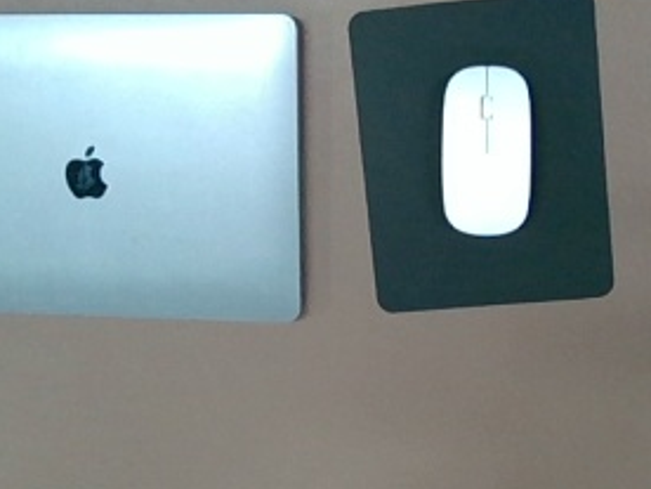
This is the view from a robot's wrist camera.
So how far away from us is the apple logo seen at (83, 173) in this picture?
About 25.0 in

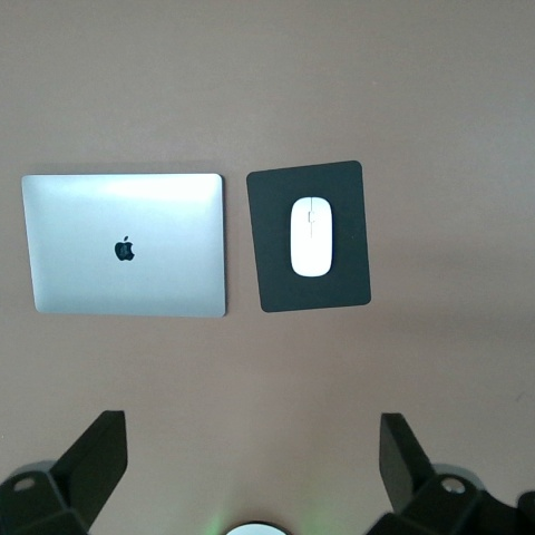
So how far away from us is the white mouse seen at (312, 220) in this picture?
About 23.9 in

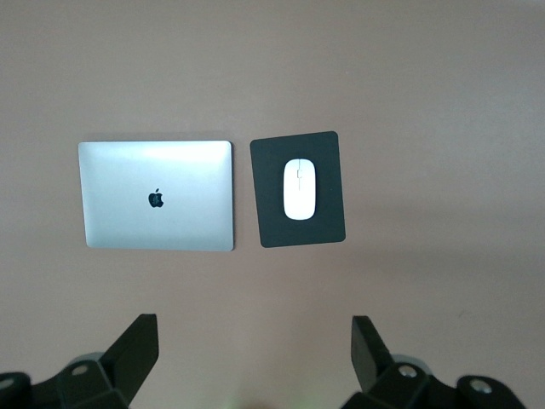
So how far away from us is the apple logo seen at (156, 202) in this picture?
About 25.2 in

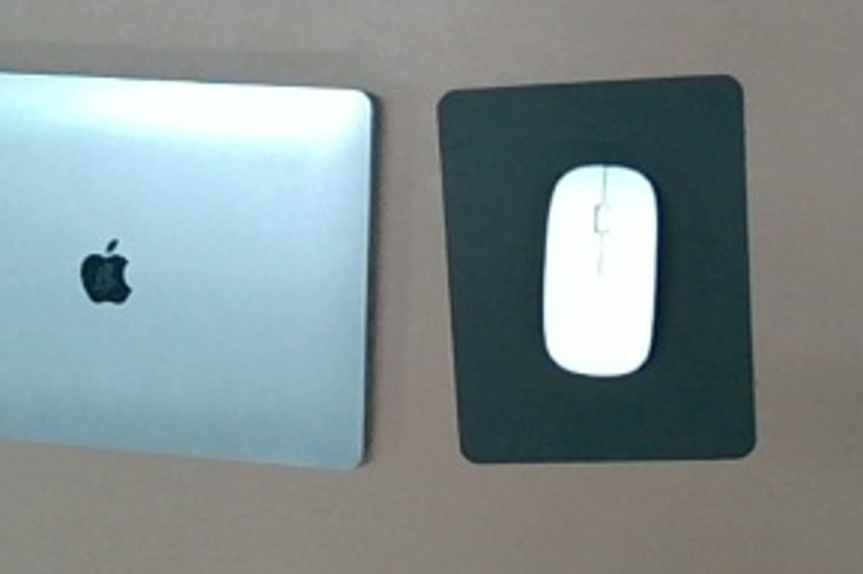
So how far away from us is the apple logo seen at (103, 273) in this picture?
About 25.5 in

